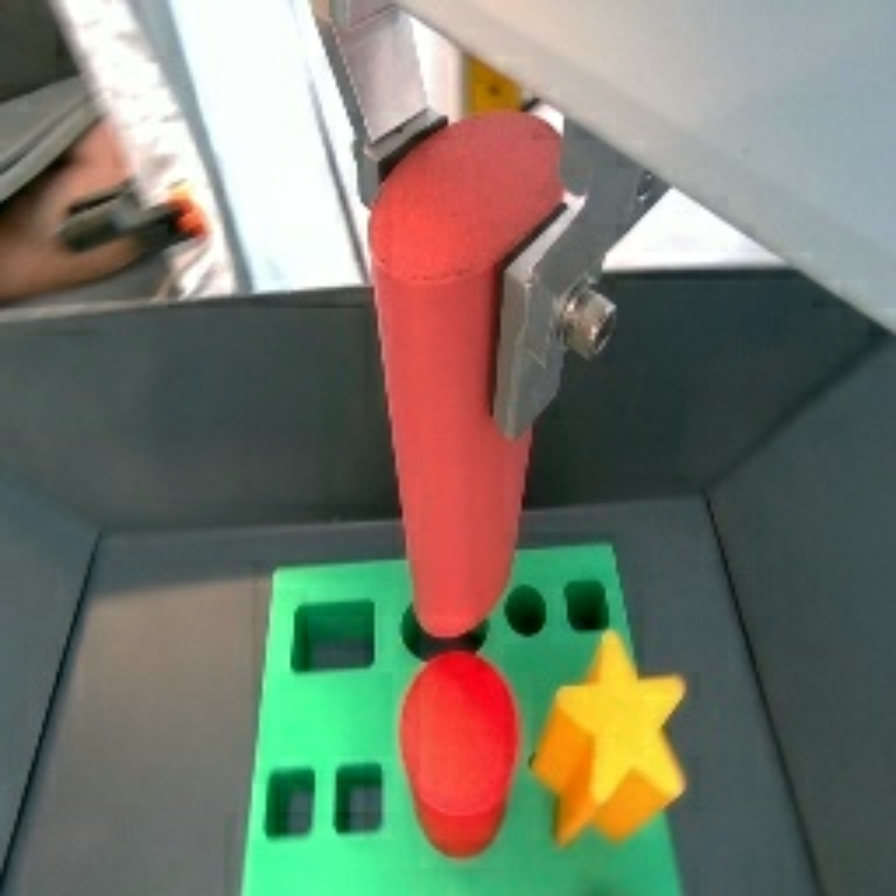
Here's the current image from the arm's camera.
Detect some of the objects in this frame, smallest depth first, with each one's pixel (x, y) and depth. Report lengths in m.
- yellow star block: [603, 750]; 0.219 m
- green board with holes: [330, 796]; 0.306 m

